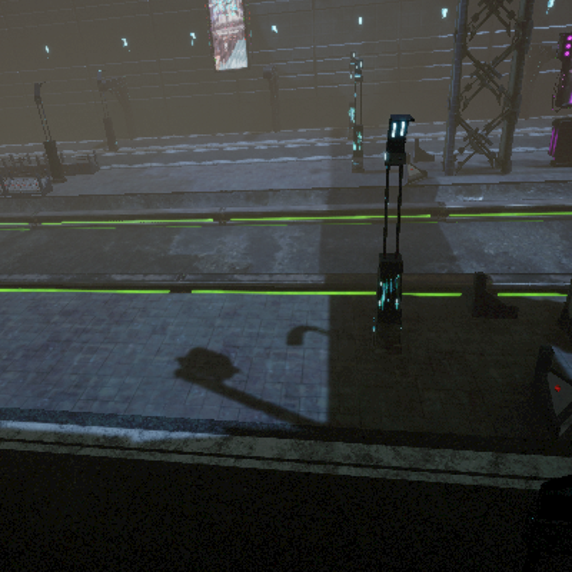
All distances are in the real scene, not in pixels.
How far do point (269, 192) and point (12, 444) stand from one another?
53.4ft

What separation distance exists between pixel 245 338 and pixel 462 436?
18.0 ft

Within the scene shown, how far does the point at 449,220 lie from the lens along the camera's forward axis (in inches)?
809

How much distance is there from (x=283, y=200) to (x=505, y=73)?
2111cm

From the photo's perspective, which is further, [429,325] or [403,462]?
[429,325]

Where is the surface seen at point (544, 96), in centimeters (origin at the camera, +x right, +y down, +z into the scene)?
(1826, -1360, 3276)

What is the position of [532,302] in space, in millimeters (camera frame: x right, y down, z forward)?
(6613, 375, 12983)

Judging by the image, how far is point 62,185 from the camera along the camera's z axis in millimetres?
25639

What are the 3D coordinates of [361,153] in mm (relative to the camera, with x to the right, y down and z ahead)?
(3843, -6942, 23557)

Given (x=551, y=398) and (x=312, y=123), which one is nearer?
(x=551, y=398)

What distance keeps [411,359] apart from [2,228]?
21.8m

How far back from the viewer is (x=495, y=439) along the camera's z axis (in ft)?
30.0

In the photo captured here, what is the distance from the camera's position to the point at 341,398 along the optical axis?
401 inches

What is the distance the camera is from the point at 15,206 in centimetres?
2417

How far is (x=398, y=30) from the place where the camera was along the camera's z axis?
102ft

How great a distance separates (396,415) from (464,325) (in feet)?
12.4

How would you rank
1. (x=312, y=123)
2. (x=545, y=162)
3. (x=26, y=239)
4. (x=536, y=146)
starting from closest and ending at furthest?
(x=26, y=239)
(x=545, y=162)
(x=536, y=146)
(x=312, y=123)

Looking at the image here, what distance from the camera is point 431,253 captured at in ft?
59.4

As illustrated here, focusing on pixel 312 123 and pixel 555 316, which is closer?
pixel 555 316

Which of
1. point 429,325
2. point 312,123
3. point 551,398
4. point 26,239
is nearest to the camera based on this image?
point 551,398

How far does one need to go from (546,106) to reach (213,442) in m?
35.0

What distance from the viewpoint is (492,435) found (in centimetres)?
924

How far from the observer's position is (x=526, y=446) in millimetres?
8992
